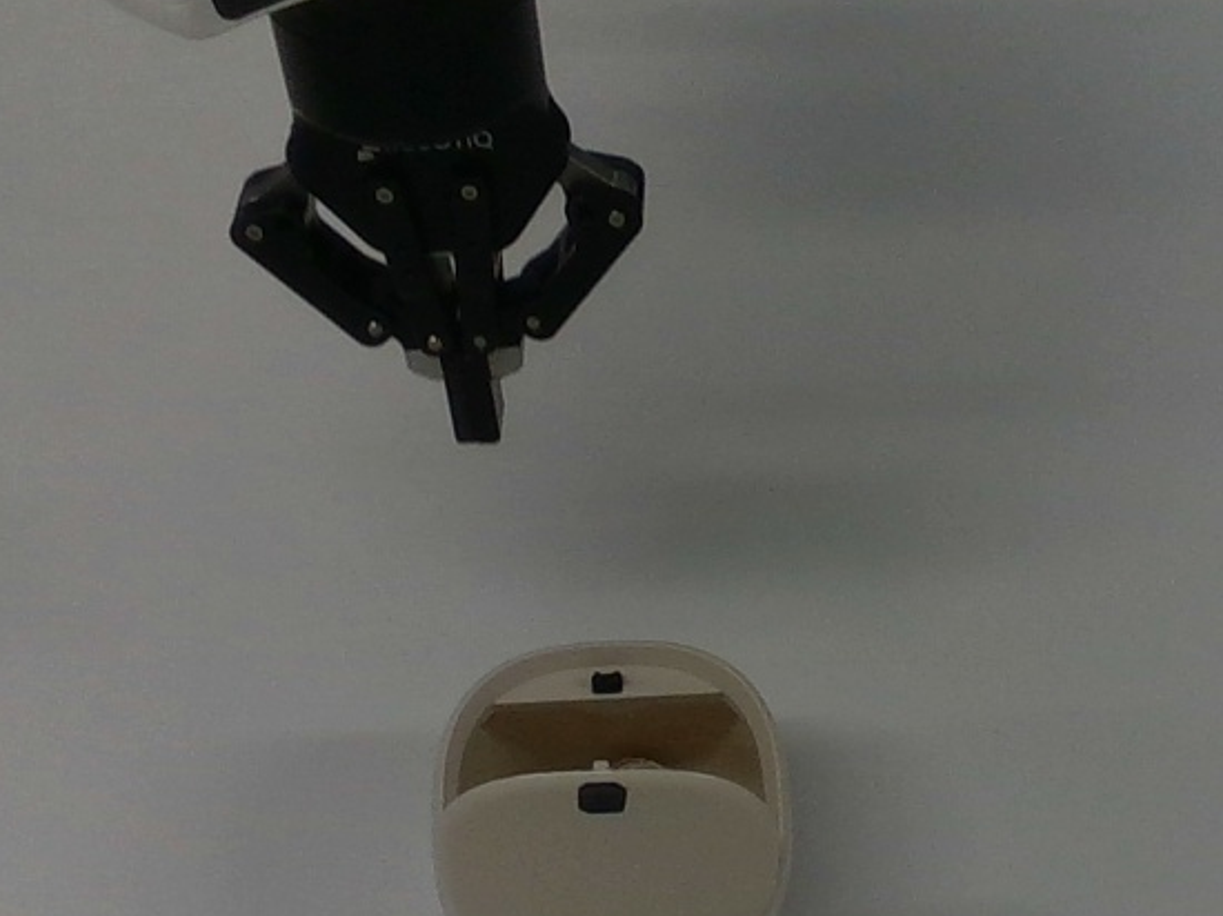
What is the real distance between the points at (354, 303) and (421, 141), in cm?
8.4
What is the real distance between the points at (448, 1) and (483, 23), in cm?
1.3
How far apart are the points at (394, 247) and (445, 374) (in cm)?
5.5
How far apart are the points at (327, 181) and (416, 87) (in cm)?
6.3
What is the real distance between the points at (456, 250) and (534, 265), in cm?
3.9
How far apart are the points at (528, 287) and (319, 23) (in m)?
0.12
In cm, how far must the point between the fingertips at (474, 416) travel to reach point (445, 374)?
2.9
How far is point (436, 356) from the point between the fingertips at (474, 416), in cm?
3.7
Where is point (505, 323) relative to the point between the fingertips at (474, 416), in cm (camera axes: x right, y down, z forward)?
1.5, -2.7, -3.6
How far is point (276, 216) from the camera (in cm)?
61.0
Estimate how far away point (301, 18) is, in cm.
54.0
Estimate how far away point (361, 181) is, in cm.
59.7
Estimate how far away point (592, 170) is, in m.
0.60
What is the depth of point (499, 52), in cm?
55.5
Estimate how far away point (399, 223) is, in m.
0.60
